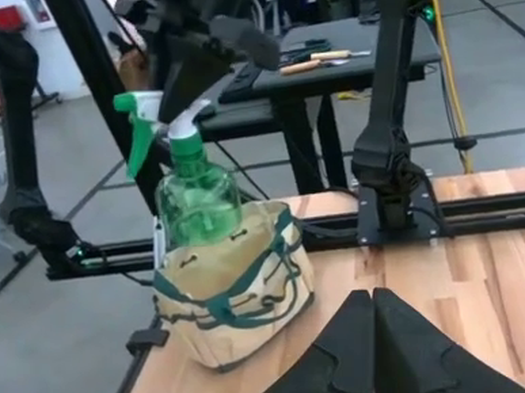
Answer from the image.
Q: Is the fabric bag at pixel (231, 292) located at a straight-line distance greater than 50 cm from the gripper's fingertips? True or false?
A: False
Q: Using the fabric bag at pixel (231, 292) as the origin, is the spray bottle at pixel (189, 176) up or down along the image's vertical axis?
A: Up
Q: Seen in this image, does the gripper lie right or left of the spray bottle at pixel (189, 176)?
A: Right
